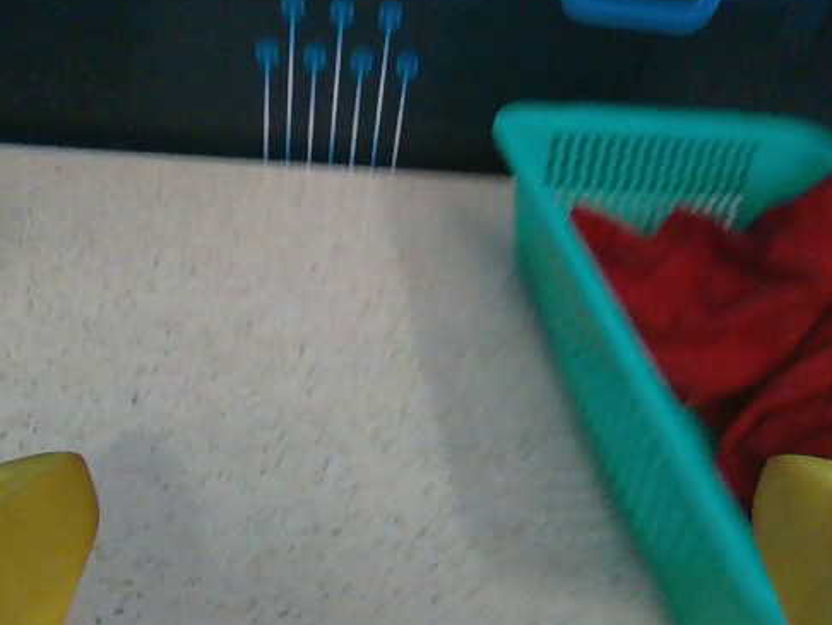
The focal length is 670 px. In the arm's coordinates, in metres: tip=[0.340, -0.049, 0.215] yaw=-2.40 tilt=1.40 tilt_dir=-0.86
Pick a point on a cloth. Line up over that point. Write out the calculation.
Cloth: pixel (805, 329)
Going straight down, the gripper lands: below the image
Gap right in the image ≈ 0.239 m
Gap up in the image ≈ 0.216 m
Image right, in the arm's axes = (cos(yaw), sin(yaw)) = (cos(-2.40), sin(-2.40)) = (-0.737, -0.675)
Image up, in the arm's axes = (-sin(yaw), cos(yaw)) = (0.675, -0.737)
Move = gap right * image right + gap up * image up = 0.239 * (-0.737, -0.675) + 0.216 * (0.675, -0.737) = (-0.030, -0.321) m
Target = tip + move = (0.340, -0.049) + (-0.030, -0.321) = (0.310, -0.370) m
Distance to move = sqrt((-0.030)^2 + (-0.321)^2) = 0.322 m
Lined up before the move (within 0.02 m)? 0.322 >= 0.02, so no
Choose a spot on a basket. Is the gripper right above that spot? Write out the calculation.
Basket: pixel (637, 163)
Going straight down, the gripper lands: below the image
Gap right in the image ≈ 0.178 m
Gap up in the image ≈ 0.370 m
Image right, in the arm's axes = (cos(yaw), sin(yaw)) = (cos(-2.40), sin(-2.40)) = (-0.737, -0.675)
Image up, in the arm's axes = (-sin(yaw), cos(yaw)) = (0.675, -0.737)
Move = gap right * image right + gap up * image up = 0.178 * (-0.737, -0.675) + 0.370 * (0.675, -0.737) = (0.119, -0.393) m
Target = tip + move = (0.340, -0.049) + (0.119, -0.393) = (0.459, -0.442) m
Distance to move = sqrt(0.119^2 + (-0.393)^2) = 0.411 m
Lined up (within 0.02 m)? 0.411 >= 0.02, so no
